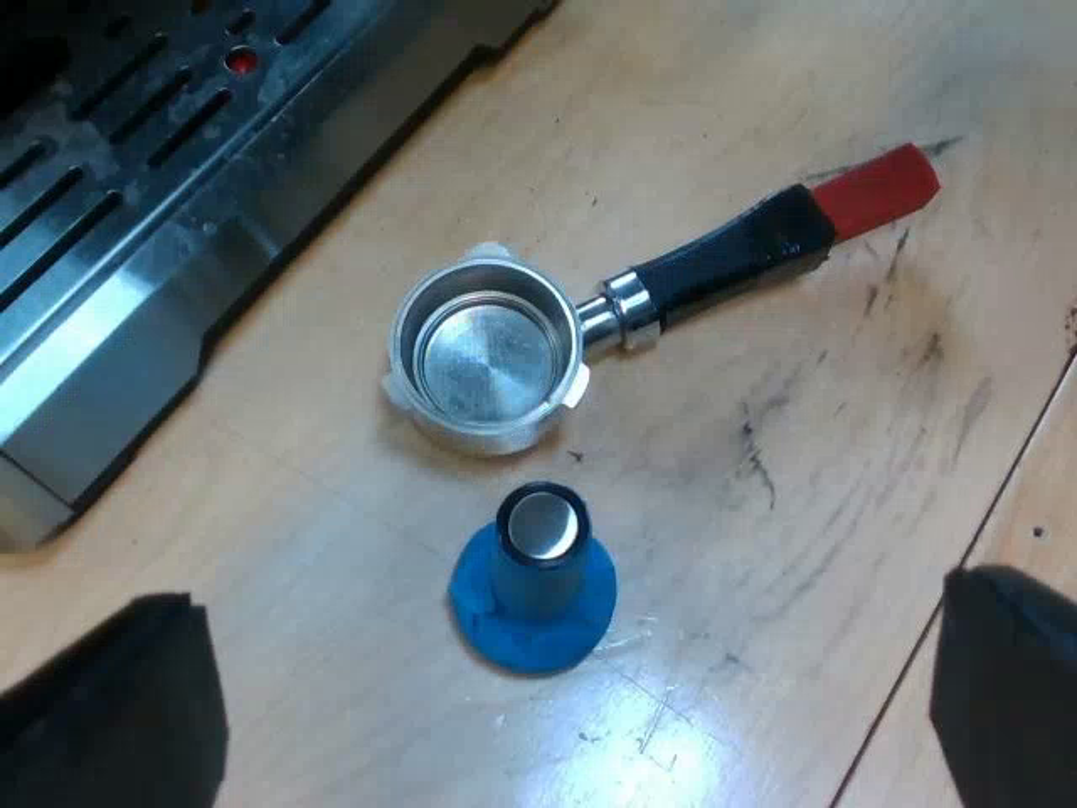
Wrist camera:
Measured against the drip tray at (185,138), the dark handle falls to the right in the image.
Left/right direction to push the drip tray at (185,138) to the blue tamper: right.
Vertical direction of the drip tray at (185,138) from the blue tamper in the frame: up
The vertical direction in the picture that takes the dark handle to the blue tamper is down.
